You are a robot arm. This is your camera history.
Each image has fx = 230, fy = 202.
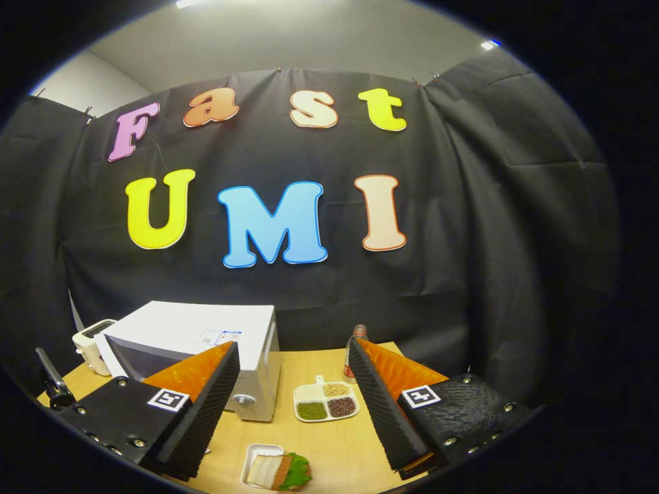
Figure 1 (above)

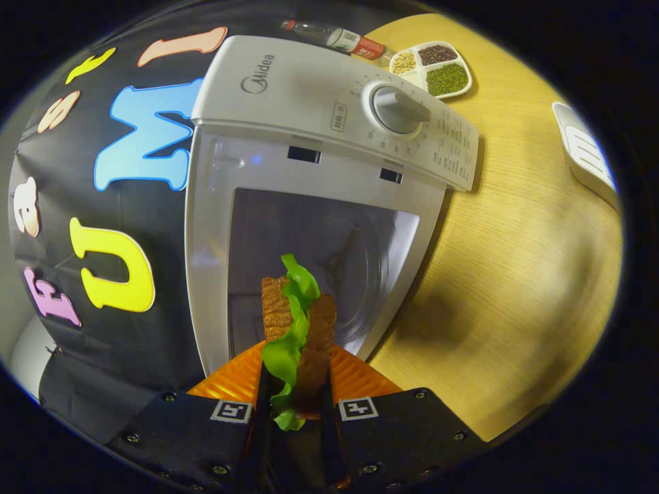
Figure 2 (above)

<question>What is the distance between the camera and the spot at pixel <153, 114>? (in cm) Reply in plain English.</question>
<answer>About 30.8 centimeters from the camera.</answer>
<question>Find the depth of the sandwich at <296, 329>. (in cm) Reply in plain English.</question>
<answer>10.2 centimeters from the camera.</answer>
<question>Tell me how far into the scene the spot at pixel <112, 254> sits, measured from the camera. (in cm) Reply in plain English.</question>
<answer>It's 36.6 centimeters away.</answer>
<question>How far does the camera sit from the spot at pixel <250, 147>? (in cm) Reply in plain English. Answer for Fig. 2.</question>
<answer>Close to 11.4 centimeters.</answer>
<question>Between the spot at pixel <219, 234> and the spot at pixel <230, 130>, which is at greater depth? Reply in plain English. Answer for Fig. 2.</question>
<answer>The more distant is the spot at pixel <219, 234>.</answer>
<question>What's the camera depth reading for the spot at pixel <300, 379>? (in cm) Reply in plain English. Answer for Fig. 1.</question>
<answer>Approximately 53.0 centimeters.</answer>
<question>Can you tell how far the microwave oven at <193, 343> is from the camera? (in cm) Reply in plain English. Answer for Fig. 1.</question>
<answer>The microwave oven at <193, 343> sits about 33.1 centimeters away.</answer>
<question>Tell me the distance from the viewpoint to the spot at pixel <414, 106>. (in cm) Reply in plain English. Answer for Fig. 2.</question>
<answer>Estimated at 10.5 centimeters.</answer>
